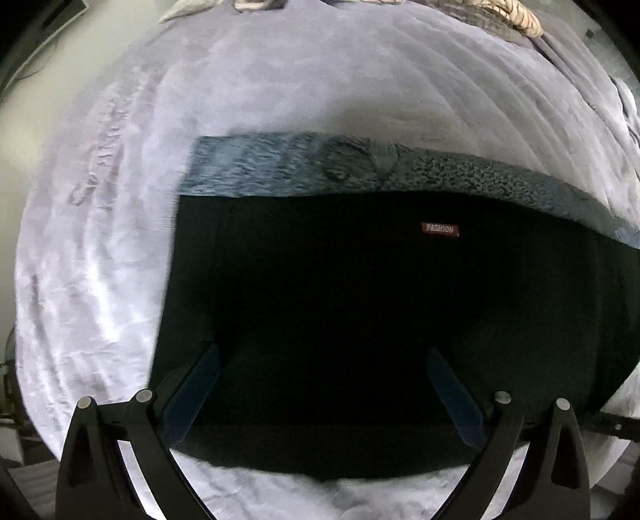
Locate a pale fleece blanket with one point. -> (120, 259)
